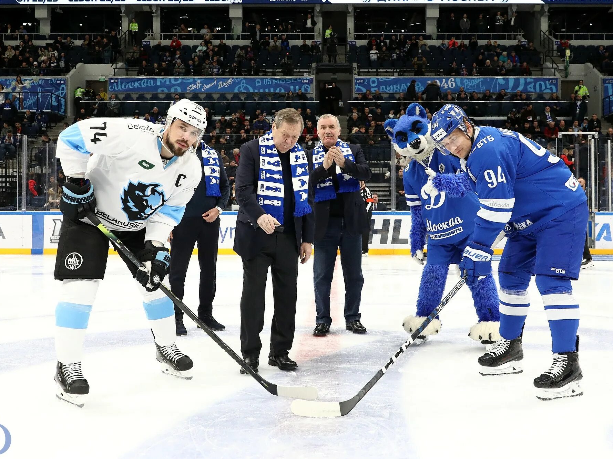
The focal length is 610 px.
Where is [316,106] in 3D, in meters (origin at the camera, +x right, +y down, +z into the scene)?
(0.27, -3.30, 16.36)

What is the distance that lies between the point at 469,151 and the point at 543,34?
2024cm

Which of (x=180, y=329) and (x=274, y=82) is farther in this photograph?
(x=274, y=82)

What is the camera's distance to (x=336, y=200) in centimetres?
436

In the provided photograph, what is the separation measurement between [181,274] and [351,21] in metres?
18.7

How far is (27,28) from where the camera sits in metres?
23.8

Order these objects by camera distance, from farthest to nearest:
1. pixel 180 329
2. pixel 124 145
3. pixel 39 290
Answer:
pixel 39 290 → pixel 180 329 → pixel 124 145

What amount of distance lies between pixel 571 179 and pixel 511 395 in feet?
3.52

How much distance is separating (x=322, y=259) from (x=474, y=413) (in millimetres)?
1978

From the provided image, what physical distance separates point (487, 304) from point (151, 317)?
209 centimetres

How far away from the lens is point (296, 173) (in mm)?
3339

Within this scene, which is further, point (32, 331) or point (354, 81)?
point (354, 81)

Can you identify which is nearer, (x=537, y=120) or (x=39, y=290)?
(x=39, y=290)

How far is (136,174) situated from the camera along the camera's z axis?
2.82 m

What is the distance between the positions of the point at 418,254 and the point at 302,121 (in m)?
1.36

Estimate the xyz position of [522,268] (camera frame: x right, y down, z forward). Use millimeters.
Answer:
(1123, 205, 3156)

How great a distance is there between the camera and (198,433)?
234 centimetres

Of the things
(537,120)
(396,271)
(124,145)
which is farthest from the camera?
(537,120)

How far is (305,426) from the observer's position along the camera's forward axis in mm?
2420

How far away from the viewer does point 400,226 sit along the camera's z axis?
35.8 feet

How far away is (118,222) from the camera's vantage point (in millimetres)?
2921

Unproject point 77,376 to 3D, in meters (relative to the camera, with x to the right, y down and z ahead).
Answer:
(-1.02, 0.65, 2.72)

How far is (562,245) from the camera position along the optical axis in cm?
279
